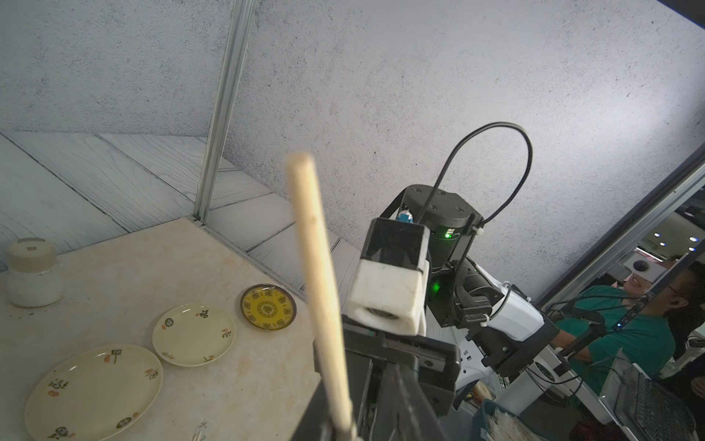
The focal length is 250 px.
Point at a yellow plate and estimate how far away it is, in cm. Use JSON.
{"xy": [268, 305], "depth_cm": 68.0}
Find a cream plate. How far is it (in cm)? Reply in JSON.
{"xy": [194, 331], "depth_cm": 53.8}
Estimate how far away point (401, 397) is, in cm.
7.6
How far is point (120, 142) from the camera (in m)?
0.545
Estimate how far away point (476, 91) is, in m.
0.548
